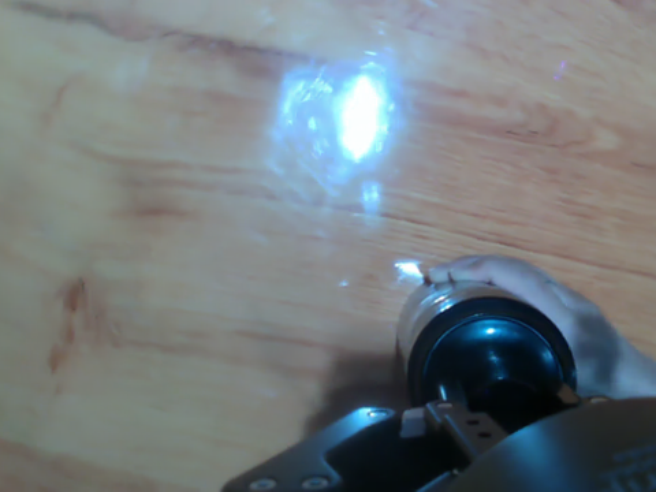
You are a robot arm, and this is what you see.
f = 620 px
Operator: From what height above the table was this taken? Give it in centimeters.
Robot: 34.2 cm
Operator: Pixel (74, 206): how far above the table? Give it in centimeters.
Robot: 0.0 cm
